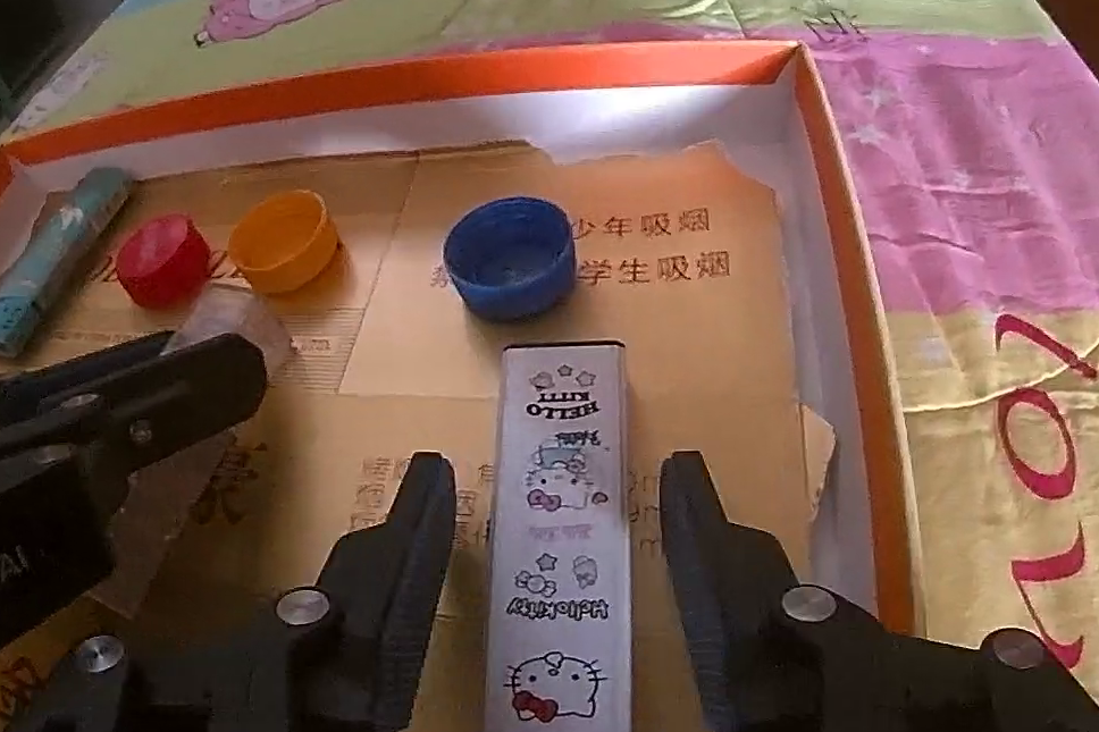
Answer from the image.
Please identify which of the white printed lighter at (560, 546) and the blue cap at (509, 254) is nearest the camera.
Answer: The nearer one is the white printed lighter.
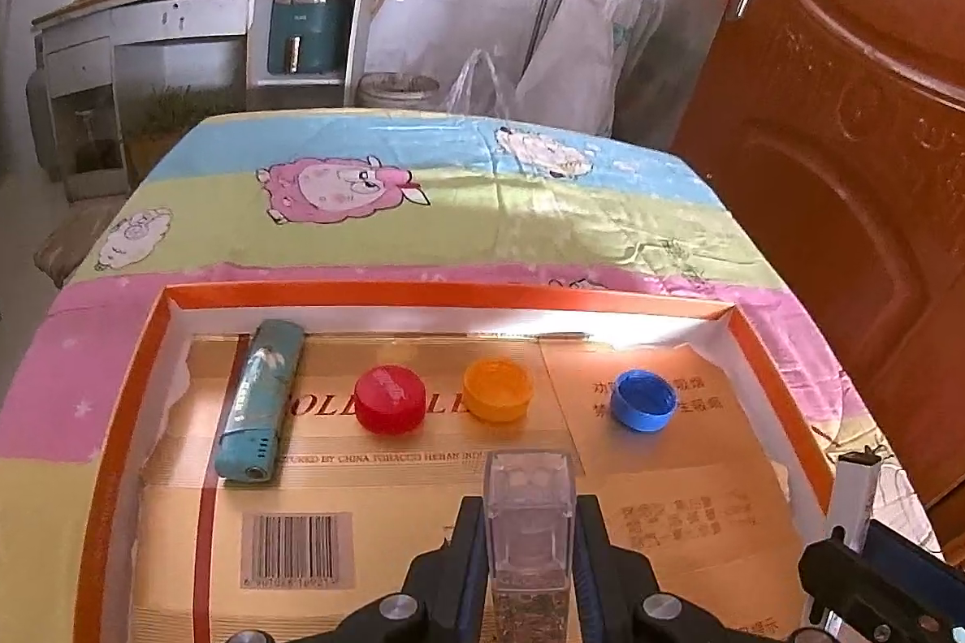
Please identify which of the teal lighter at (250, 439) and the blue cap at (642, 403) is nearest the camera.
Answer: The nearer one is the teal lighter.
